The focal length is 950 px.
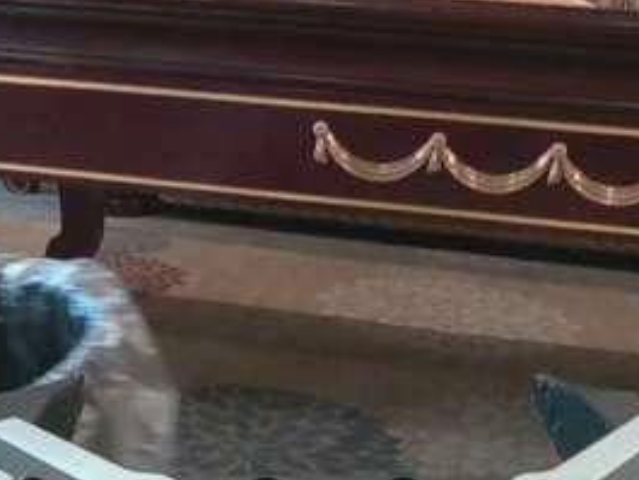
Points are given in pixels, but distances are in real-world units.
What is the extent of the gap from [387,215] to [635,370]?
2.359 ft

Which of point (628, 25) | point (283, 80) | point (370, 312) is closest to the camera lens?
point (628, 25)

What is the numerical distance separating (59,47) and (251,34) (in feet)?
0.649

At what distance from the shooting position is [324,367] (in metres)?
1.381

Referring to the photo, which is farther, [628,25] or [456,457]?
[456,457]

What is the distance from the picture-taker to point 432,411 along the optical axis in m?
1.255

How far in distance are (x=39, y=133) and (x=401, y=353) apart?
71.9cm

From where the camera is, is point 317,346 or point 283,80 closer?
point 283,80

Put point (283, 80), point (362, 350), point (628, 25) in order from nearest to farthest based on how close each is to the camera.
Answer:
point (628, 25) → point (283, 80) → point (362, 350)

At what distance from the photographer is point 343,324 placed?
1.581 m

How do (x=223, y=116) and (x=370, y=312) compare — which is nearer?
(x=223, y=116)

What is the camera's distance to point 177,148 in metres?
0.934

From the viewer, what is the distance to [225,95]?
0.912 meters

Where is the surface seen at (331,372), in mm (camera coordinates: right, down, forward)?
(15, 187, 1361)

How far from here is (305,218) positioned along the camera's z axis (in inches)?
85.84

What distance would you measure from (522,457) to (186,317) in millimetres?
613

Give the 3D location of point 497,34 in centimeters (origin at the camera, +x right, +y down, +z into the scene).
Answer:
(15.9, -18.4, 84.8)

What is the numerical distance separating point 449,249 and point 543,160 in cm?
125.6

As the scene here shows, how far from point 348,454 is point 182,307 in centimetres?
56.7

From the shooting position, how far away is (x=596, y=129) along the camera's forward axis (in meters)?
0.875

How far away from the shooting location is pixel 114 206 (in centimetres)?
220.7

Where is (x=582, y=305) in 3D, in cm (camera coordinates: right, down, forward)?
(49.3, 12.1, 182.7)

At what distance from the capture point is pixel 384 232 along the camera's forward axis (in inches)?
85.16
